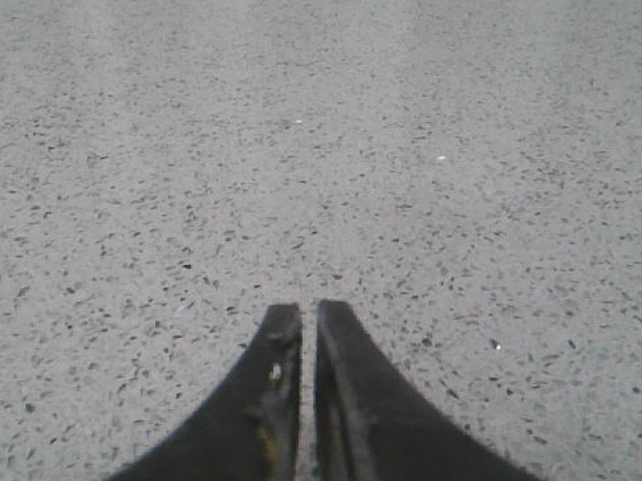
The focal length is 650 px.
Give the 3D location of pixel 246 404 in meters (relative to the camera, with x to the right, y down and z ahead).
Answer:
(-0.009, 0.021, 0.084)

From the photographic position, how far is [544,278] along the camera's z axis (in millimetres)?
202

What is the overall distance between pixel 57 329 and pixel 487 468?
0.14 m

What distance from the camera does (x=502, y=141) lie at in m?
0.27

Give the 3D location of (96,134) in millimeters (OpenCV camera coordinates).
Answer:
(-93, -44, 267)

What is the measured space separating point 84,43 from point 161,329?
0.22 m

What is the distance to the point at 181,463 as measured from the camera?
0.07 metres

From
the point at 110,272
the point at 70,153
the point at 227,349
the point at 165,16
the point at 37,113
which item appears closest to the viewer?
the point at 227,349

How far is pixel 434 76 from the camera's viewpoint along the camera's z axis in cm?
31.7

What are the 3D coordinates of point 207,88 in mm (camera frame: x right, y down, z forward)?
(-54, -72, 304)

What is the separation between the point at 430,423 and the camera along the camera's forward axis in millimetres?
78

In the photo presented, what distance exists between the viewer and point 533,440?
0.16m

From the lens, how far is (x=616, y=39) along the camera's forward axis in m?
0.36

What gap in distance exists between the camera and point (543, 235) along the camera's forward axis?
0.22m

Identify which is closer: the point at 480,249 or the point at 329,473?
the point at 329,473

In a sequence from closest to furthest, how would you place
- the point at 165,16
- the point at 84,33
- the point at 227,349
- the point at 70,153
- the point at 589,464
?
the point at 589,464 < the point at 227,349 < the point at 70,153 < the point at 84,33 < the point at 165,16

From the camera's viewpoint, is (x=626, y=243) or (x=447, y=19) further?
(x=447, y=19)

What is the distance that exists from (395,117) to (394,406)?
0.708 ft

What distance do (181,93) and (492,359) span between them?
192mm

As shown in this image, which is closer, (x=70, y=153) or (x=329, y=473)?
(x=329, y=473)

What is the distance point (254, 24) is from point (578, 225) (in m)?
0.23

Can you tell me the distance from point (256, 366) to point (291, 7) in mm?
341

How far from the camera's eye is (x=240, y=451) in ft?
0.24
